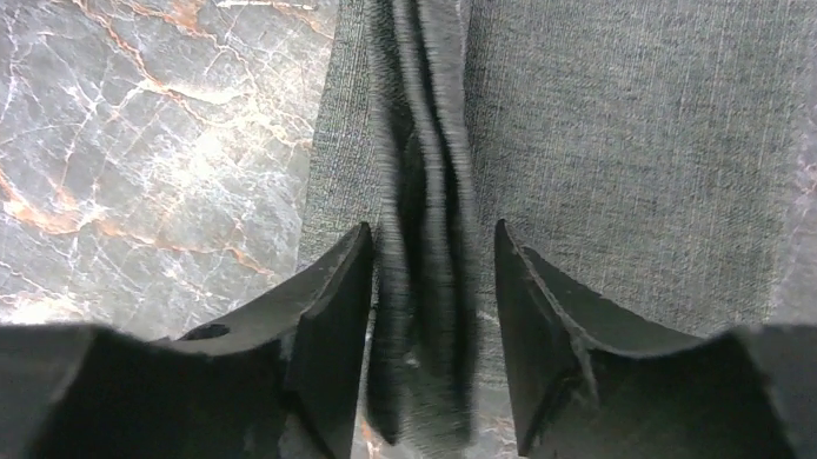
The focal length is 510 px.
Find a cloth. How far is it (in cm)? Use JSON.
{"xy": [575, 38], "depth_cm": 17.6}
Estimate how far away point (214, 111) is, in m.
0.181
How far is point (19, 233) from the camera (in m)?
0.182
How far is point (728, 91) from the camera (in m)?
0.177
